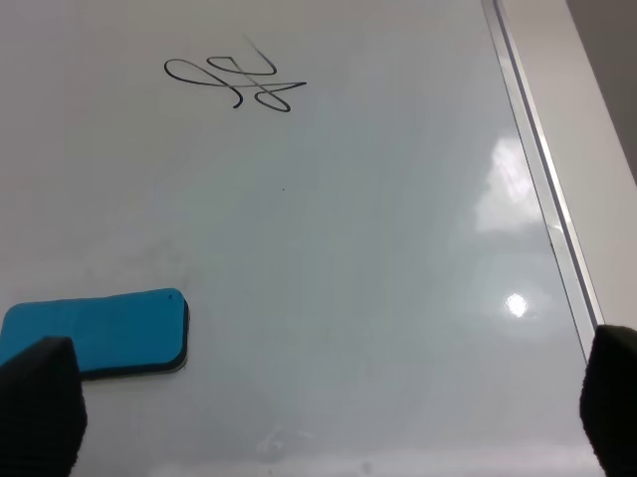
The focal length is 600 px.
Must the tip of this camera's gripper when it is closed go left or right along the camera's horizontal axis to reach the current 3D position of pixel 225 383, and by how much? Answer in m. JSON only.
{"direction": "left", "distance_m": 0.058}

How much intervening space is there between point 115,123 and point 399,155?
0.22 metres

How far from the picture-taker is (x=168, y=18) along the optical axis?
555 mm

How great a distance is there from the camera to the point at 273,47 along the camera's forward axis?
0.53m

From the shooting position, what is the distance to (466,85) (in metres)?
0.51

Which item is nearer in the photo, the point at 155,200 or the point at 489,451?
the point at 489,451

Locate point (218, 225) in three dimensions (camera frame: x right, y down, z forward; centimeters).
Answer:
(-7.1, -1.0, 42.1)

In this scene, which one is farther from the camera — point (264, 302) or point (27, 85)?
point (27, 85)

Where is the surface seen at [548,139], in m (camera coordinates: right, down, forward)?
(0.179, -0.079, 0.480)

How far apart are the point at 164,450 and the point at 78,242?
15.8 cm

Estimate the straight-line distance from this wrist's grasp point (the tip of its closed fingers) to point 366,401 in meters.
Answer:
0.24

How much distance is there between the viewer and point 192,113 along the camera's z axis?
1.586 ft

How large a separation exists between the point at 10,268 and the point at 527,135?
0.38 metres

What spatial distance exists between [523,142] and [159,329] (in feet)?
1.00

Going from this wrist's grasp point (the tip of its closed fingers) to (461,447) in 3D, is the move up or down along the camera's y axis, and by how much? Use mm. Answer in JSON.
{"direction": "down", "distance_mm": 83}

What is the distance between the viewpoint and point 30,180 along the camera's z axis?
1.448 feet

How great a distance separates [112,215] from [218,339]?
12.6cm

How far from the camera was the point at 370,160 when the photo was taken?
1.501ft

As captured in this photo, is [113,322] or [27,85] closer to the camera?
[113,322]

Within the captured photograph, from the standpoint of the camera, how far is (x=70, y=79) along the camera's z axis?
19.88 inches

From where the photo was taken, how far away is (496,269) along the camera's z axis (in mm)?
401

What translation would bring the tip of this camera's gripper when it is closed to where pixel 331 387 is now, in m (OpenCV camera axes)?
(0.004, 0.056, 0.231)

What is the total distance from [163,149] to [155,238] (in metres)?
0.08

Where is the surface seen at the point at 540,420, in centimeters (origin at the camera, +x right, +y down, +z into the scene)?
(12.2, 10.1, 34.0)

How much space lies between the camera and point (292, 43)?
537 millimetres
